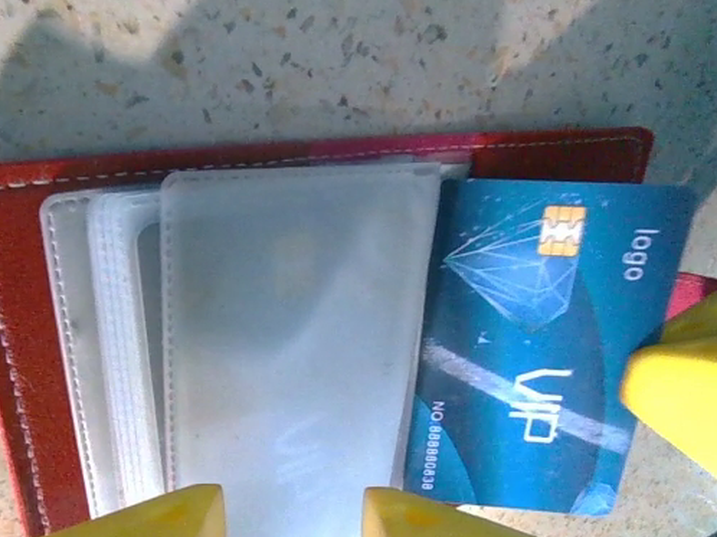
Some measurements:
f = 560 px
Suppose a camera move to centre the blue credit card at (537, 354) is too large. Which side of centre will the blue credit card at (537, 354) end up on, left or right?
left
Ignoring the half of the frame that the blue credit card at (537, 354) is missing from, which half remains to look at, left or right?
right
